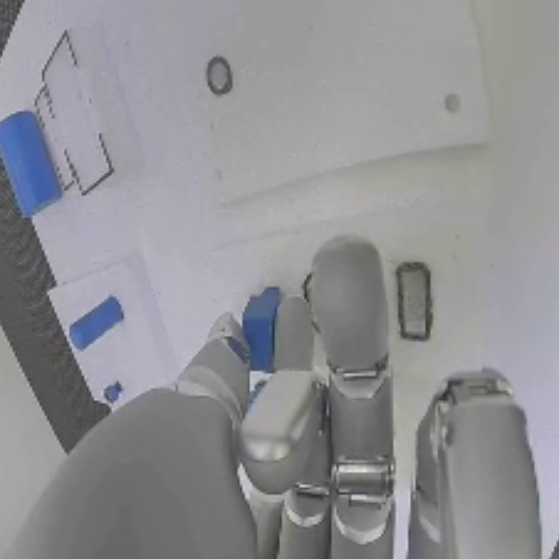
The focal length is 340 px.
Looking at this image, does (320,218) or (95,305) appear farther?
(95,305)

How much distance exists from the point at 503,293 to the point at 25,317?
0.467 m

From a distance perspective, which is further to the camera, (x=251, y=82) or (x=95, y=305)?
(x=95, y=305)

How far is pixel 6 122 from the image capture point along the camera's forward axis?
180mm

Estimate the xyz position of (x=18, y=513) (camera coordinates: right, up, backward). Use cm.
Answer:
(-102.3, -68.5, -90.7)

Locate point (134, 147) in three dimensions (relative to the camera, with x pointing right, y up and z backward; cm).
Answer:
(-7.1, 5.8, -16.3)

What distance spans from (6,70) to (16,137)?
7.7cm

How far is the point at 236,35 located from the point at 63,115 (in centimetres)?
11.4

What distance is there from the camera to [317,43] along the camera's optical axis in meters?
0.106

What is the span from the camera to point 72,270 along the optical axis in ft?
0.789

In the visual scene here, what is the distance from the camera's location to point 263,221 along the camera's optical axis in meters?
0.142

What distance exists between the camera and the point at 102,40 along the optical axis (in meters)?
0.149

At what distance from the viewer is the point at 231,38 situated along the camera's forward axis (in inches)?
4.70

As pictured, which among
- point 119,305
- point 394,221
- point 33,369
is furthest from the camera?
point 33,369

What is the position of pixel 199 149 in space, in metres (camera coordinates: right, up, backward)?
(-0.033, 0.047, -0.146)

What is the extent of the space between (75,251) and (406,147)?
0.230 metres

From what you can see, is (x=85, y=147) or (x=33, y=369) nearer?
(x=85, y=147)

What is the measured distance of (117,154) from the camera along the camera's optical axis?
155 millimetres

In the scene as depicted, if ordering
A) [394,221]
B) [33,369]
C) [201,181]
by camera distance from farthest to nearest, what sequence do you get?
1. [33,369]
2. [201,181]
3. [394,221]

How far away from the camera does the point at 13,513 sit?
887mm

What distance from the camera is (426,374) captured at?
12.3 centimetres

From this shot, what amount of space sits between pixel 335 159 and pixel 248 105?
36mm

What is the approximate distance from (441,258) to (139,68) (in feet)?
0.472
